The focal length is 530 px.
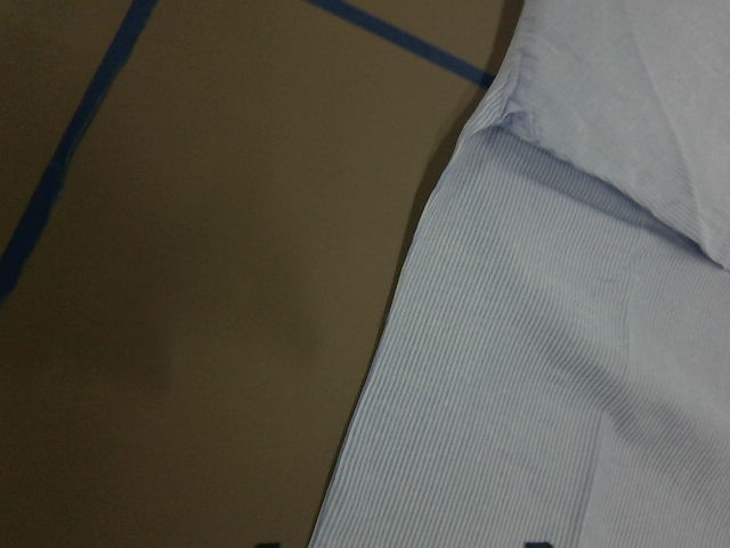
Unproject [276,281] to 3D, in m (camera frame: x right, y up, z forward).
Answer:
(-0.041, -0.002, 0.247)

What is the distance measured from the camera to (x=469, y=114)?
0.284 metres

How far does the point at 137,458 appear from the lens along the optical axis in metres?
0.223

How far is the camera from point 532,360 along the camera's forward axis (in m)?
0.275

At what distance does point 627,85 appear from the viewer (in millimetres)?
308

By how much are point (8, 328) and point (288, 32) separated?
185 mm

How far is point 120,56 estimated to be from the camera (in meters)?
0.241

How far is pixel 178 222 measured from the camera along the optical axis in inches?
9.41

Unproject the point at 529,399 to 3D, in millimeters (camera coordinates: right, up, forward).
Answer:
(84, -63, 273)

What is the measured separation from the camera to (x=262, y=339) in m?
0.242

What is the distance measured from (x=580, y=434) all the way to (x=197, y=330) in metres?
0.199

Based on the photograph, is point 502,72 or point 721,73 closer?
point 502,72

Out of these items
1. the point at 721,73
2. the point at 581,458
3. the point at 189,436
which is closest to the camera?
the point at 189,436

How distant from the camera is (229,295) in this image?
0.789ft

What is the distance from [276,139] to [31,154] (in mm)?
105

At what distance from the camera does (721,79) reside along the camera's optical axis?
33.1 cm

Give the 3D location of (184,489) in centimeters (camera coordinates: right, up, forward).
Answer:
(-7.7, -9.0, 22.6)

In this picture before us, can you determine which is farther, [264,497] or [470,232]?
[470,232]

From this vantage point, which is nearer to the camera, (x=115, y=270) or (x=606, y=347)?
(x=115, y=270)

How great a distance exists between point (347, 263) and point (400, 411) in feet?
0.248

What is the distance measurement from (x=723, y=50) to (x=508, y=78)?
0.168 m

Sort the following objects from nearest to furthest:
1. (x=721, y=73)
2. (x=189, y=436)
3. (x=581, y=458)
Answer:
1. (x=189, y=436)
2. (x=581, y=458)
3. (x=721, y=73)

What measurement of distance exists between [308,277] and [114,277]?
0.084 m
